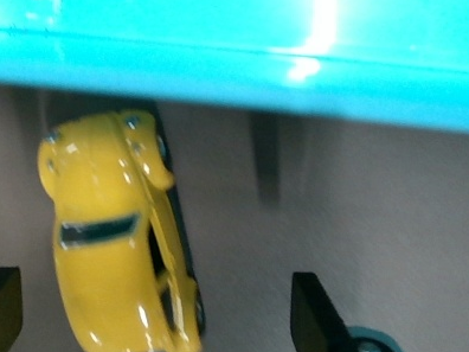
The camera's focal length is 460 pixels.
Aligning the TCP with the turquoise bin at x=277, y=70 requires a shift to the right.
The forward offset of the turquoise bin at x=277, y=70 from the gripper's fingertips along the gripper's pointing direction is 0.006 m.
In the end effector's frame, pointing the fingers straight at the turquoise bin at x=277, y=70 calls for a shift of 0.043 m right and 0.081 m up.
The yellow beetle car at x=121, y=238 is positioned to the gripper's left.
